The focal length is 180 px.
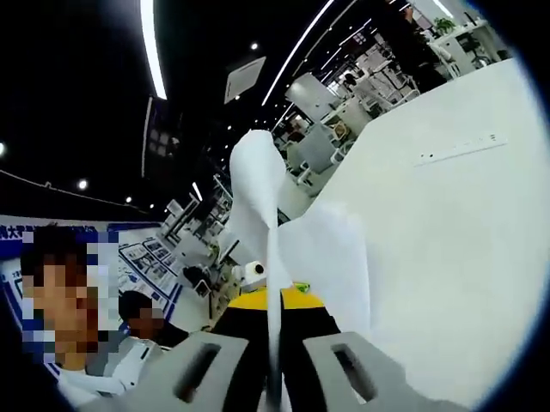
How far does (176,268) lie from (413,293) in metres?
4.085

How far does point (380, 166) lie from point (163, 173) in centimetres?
106.0

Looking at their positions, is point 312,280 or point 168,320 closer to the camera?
point 312,280

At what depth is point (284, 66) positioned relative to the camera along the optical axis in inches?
138.18

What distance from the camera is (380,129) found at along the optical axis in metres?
0.714

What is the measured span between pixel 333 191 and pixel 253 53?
333.1 centimetres

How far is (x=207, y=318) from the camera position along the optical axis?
248.5 centimetres

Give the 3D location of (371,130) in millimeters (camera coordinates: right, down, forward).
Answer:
(513, -414, 804)

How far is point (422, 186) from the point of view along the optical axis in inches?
11.63

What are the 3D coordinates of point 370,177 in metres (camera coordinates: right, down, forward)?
(0.304, -0.099, 0.515)

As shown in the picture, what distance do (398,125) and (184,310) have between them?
10.264 ft

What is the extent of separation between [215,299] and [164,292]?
3.671 ft

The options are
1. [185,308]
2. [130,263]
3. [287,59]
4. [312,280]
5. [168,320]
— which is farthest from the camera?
[287,59]

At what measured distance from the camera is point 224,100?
2.988m

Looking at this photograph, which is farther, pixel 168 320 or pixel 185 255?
pixel 185 255

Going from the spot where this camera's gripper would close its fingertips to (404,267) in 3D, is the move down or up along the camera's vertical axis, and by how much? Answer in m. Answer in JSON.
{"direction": "down", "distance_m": 0.040}

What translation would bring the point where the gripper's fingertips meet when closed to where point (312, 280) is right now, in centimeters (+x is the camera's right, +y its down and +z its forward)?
(5.6, 7.5, 17.8)

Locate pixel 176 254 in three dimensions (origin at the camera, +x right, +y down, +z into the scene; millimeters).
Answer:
(-2446, 1144, 3902)

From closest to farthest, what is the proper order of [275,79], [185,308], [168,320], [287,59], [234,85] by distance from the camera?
[168,320]
[185,308]
[234,85]
[287,59]
[275,79]

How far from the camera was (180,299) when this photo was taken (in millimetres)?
2376

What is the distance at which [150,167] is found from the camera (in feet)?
2.791

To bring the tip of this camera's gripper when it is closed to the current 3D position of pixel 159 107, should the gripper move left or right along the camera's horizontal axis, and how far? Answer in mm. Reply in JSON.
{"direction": "left", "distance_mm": 499}

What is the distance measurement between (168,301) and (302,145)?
2883 mm

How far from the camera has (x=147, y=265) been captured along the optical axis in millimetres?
2374

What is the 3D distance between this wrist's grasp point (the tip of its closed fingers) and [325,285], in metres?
0.191

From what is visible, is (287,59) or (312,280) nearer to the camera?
(312,280)

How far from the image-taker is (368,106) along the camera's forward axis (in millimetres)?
2689
